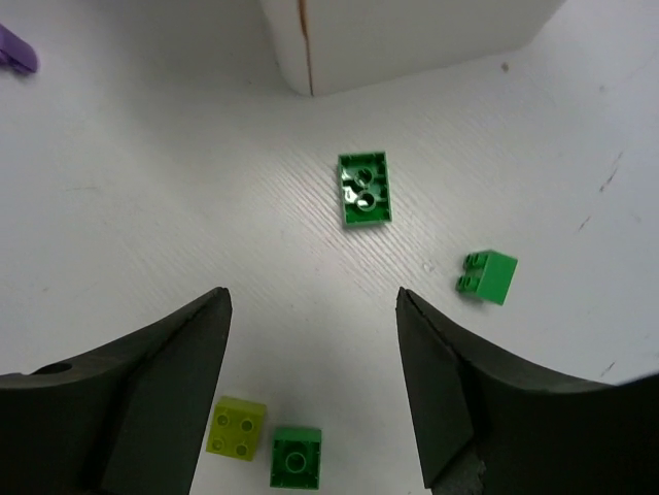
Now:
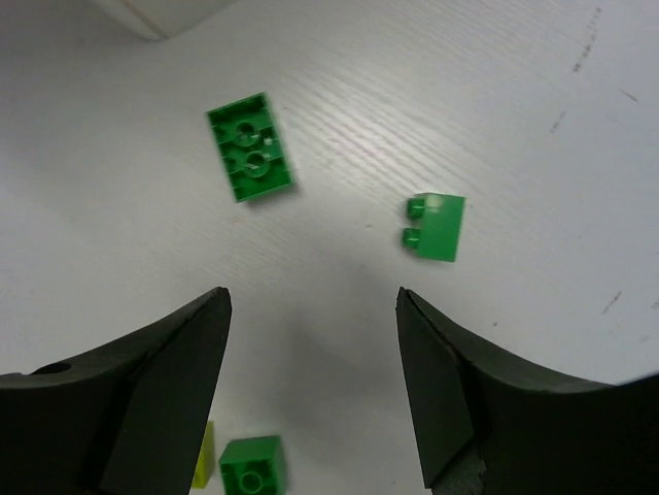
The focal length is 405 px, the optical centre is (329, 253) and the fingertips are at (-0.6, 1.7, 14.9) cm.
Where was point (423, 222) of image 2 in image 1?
[483, 272]
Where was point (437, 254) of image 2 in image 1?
[489, 297]
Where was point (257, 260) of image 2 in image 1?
[340, 275]
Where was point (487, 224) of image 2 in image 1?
[524, 287]
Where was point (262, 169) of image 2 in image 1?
[370, 206]
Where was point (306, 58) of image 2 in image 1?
[412, 135]
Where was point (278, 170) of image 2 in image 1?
[380, 210]
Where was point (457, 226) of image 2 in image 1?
[509, 280]
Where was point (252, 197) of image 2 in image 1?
[356, 224]
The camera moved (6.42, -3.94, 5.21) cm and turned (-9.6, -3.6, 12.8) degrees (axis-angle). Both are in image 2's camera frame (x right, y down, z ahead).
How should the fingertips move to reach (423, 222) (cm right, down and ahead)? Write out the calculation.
Same point in image 1: (483, 272)
Lens distortion: small
With the camera's turn undone = (483, 272) rotated by (9.6, 3.6, -12.8) degrees = (508, 165)
Shift in x = 508 - 423 = 85 px
Pixels from centre = 508 - 329 = 179 px
Depth = (focal length * move right - pixels from centre * move ahead) / shift = (405 * 6.42 - 179 * 5.21) / 85 = (2600.1 - 932.59) / 85 = 1667.51 / 85 = 19.6 cm
Right of the camera = (x - centre x) * depth / focal length = (423 - 329) * 19.6 / 405 = 4.5 cm
Down from the camera = (y - centre y) * depth / focal length = (222 - 253) * 19.6 / 405 = -1.5 cm
Offset = (right, down, depth) - fingertips = (4.5, -1.5, 19.6) - (-0.6, 1.7, 14.9) = (5.1, -3.2, 4.7) cm
Between the fingers? no
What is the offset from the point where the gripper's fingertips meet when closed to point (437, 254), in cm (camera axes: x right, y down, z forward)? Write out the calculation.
Same point in image 1: (489, 297)
Lens distortion: small
With the camera's turn undone = (489, 297) rotated by (9.6, 3.6, -12.8) degrees = (518, 189)
Shift in x = 518 - 437 = 81 px
Pixels from centre = 518 - 329 = 189 px
Depth = (focal length * move right - pixels from centre * move ahead) / shift = (405 * 6.42 - 189 * 5.21) / 81 = (2600.1 - 984.69) / 81 = 1615.41 / 81 = 19.9 cm
Right of the camera = (x - centre x) * depth / focal length = (437 - 329) * 19.9 / 405 = 5.3 cm
Down from the camera = (y - centre y) * depth / focal length = (254 - 253) * 19.9 / 405 = 0.0 cm
Offset = (right, down, depth) - fingertips = (5.3, 0.0, 19.9) - (-0.6, 1.7, 14.9) = (5.9, -1.7, 5.0) cm
Between the fingers? no
